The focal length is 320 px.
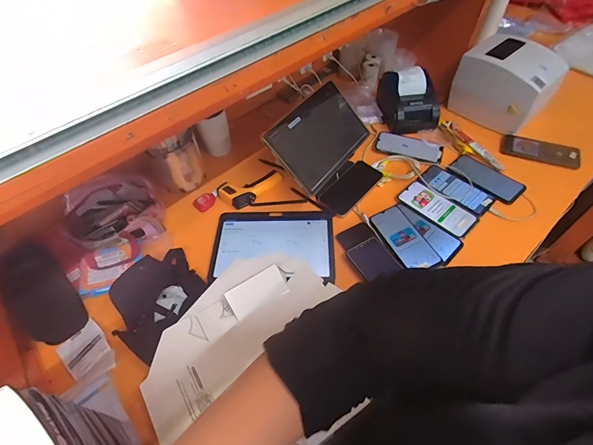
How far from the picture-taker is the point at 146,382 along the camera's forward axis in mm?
522

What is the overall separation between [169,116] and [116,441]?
0.420 meters

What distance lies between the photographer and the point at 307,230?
0.712 metres

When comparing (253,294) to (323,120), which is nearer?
(253,294)

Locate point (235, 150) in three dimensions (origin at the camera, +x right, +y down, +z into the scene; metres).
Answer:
(-0.188, -0.224, 1.004)

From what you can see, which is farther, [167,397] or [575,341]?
[167,397]

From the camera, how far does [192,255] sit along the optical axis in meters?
0.688

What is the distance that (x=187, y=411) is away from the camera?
0.501 metres

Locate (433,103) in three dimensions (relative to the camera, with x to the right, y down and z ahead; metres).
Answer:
(0.369, -0.319, 0.871)

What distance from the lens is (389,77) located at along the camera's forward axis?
0.905 m

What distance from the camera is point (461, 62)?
85.0 centimetres

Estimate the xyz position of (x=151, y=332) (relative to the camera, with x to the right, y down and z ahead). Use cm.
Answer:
(-25.9, 19.6, 57.9)

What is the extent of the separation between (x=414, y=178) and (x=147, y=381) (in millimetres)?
673

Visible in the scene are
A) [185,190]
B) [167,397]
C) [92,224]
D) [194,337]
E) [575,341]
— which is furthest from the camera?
[185,190]

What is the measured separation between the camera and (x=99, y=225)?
0.672 metres

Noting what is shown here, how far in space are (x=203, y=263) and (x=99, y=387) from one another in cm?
26.8

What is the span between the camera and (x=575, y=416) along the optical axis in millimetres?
154

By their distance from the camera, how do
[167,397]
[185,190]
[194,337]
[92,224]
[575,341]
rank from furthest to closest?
1. [185,190]
2. [92,224]
3. [194,337]
4. [167,397]
5. [575,341]

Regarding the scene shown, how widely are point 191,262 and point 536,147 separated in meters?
0.941

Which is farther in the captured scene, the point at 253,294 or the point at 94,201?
the point at 94,201

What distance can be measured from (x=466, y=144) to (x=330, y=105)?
37.3 centimetres

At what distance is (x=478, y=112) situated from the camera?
3.002 ft

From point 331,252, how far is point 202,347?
0.304m
